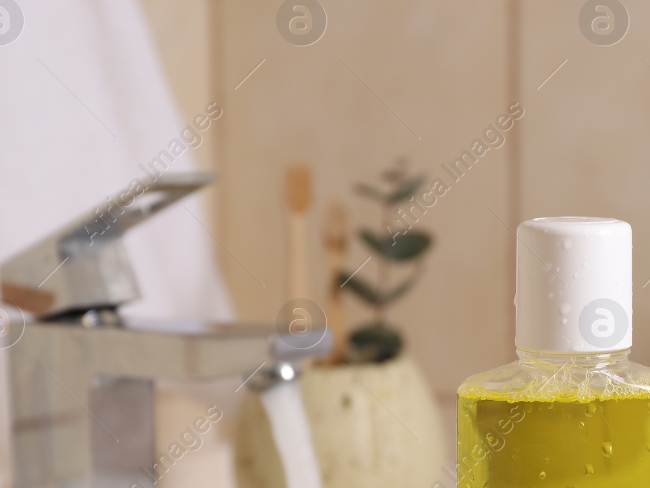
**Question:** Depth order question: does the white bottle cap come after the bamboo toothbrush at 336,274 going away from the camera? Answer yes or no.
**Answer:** no

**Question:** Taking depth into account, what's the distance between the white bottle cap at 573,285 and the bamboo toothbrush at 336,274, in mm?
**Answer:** approximately 387 mm

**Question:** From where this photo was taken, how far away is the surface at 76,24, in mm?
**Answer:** approximately 994 mm

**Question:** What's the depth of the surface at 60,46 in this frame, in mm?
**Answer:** approximately 992 mm

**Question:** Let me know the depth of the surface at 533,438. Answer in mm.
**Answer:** approximately 633 mm

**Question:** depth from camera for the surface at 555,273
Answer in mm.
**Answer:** approximately 625 mm

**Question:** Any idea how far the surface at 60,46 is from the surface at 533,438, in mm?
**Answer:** approximately 438 mm

